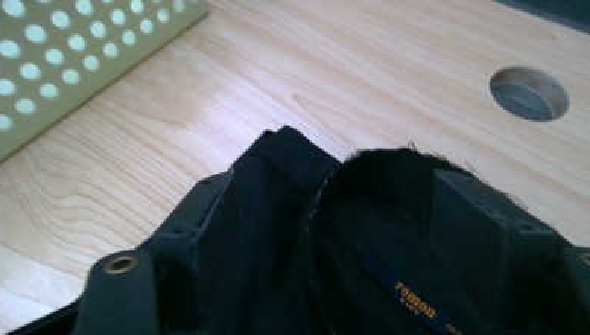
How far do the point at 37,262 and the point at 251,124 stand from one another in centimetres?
13.5

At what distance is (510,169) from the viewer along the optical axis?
0.616 ft

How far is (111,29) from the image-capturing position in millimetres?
211

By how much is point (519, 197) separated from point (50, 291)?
24.8 cm

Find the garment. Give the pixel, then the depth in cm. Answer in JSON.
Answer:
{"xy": [285, 247], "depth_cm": 14.5}

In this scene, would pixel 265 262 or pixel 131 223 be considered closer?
pixel 265 262

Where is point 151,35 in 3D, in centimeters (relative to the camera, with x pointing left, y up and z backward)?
(10.2, 9.4, -23.7)

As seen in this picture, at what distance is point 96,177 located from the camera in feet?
0.635

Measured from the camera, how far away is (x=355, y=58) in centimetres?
23.8

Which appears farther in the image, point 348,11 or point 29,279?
point 348,11

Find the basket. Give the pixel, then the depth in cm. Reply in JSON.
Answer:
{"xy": [63, 57], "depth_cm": 19.6}

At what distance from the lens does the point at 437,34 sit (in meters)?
0.249

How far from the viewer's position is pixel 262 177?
0.157m

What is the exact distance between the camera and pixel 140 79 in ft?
0.766

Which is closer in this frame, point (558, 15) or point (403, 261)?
point (403, 261)

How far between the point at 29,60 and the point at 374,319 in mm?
222

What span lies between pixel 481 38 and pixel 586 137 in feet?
0.328

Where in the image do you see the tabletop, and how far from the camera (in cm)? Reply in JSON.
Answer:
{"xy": [529, 92], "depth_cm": 22.6}

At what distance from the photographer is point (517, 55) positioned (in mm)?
236

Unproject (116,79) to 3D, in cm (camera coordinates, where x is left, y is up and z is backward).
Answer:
(12.5, 6.1, -23.3)
